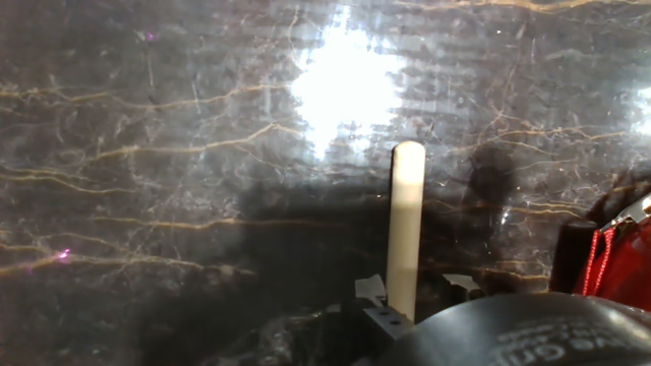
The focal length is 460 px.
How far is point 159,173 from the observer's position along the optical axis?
0.23 metres

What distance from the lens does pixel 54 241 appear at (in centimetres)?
22.8

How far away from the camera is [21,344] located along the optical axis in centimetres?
23.1

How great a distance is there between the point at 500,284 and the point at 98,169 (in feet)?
0.69

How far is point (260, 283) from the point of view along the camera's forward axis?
0.23 m

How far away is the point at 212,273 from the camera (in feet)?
0.76

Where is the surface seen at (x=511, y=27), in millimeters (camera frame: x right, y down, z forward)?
(89, -78, 229)

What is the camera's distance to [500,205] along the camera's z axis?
9.33 inches

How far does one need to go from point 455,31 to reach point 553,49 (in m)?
0.05

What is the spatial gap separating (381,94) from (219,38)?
0.08 meters

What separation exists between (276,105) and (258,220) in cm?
5.8

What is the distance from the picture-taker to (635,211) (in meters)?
0.21

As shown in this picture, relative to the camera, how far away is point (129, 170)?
0.23 m

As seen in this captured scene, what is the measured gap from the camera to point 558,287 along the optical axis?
0.794 feet

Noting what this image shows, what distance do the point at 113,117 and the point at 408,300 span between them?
0.17 meters

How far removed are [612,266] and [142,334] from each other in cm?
22.6

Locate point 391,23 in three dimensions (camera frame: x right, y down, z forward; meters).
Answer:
(0.029, -0.080, 0.226)

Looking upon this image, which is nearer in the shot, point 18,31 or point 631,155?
point 18,31

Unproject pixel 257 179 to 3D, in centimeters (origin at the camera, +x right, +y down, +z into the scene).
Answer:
(-3.7, -0.3, 23.0)
